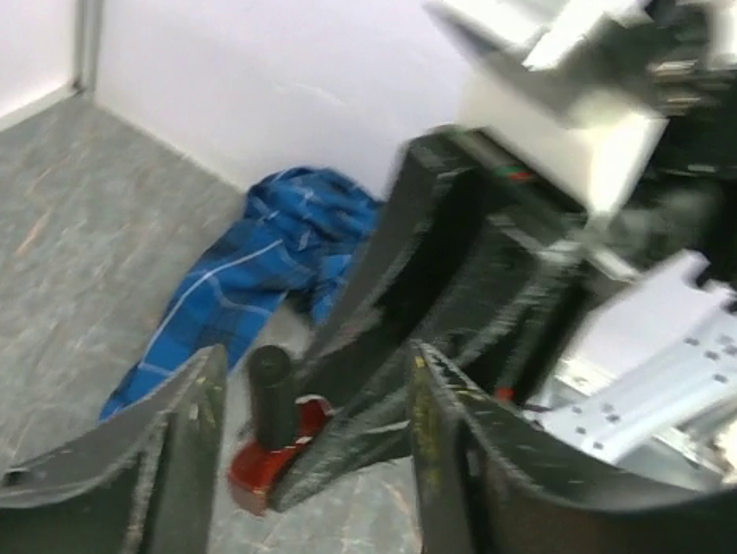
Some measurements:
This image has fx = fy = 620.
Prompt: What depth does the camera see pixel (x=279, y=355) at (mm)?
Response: I'd estimate 174 mm.

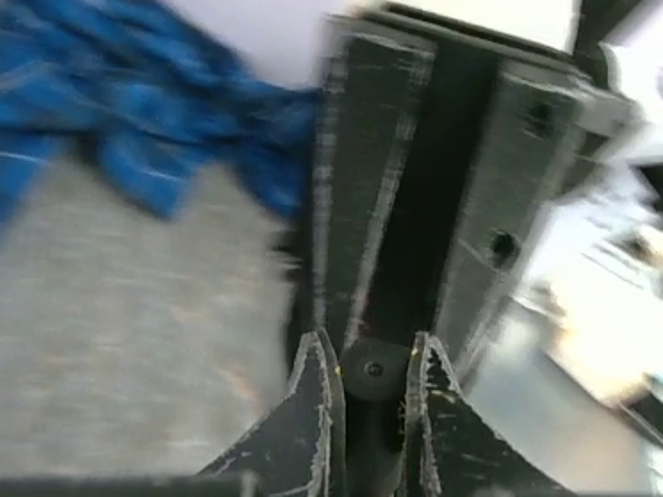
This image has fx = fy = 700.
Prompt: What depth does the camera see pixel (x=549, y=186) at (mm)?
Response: I'd estimate 167 mm.

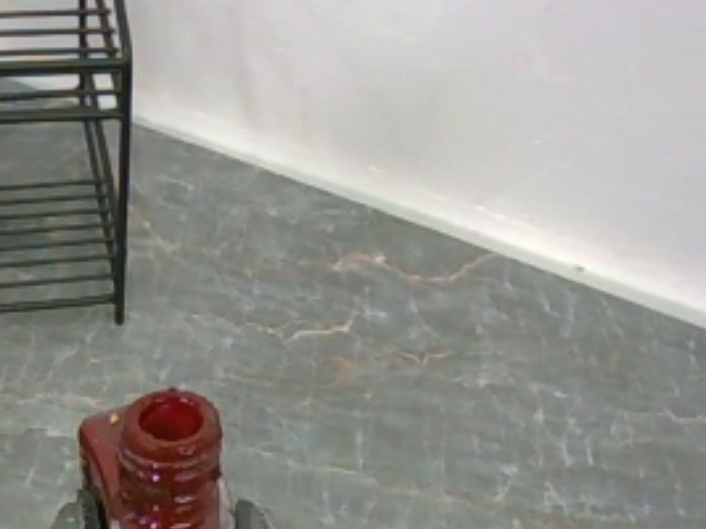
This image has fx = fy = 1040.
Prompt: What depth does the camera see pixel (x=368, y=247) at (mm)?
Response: I'd estimate 653 mm.

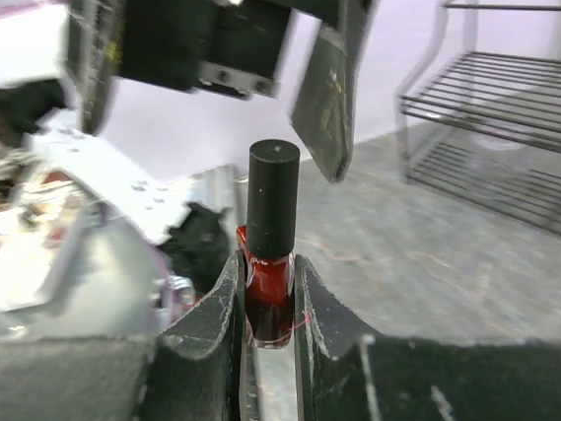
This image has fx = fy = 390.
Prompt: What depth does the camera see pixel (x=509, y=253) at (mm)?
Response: I'd estimate 513 mm.

